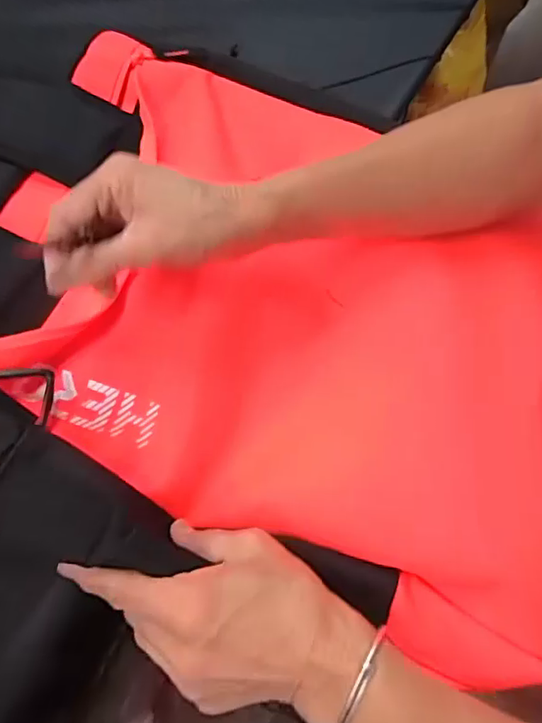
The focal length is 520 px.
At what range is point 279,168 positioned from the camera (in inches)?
18.15

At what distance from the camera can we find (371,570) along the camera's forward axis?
1.120ft

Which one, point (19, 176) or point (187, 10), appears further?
point (187, 10)

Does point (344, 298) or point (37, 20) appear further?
point (37, 20)

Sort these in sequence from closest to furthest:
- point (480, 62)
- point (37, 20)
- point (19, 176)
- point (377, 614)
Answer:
point (377, 614) < point (19, 176) < point (37, 20) < point (480, 62)

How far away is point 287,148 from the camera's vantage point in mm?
449

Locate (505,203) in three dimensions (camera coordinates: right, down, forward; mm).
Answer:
(158, -108, 329)

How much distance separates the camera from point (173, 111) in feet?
1.394

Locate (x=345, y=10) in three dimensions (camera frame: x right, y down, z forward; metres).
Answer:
(0.080, -0.378, 0.504)

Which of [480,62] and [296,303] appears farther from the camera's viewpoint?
[480,62]

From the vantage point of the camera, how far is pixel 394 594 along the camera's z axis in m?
0.339

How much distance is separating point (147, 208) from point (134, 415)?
0.146 m

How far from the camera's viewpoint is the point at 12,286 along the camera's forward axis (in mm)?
406

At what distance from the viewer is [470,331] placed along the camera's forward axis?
1.209ft

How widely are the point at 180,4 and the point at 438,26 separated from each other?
0.914 ft

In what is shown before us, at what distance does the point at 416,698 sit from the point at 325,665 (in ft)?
0.163

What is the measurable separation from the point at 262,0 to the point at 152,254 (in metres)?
0.391

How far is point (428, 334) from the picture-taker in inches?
14.81

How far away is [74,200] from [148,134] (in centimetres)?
15.6

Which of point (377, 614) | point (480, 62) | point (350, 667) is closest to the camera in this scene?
point (350, 667)

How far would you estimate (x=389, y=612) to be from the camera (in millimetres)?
338

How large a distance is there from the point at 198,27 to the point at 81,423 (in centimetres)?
41.6

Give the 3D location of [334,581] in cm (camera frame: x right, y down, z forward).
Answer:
(4.0, 13.1, 34.2)
